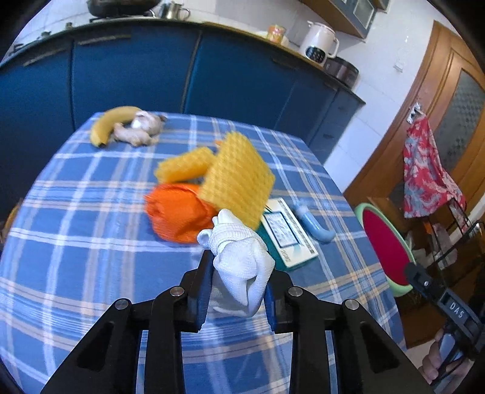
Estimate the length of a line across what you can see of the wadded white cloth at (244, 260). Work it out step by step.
Real span: about 2.9 cm
Edge pixels: (214, 267), (269, 255)
Span in pixels = sqrt((269 - 214)^2 + (267 - 255)^2) = 56 px
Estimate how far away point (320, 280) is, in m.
0.195
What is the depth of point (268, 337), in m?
0.137
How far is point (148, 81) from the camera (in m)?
0.419
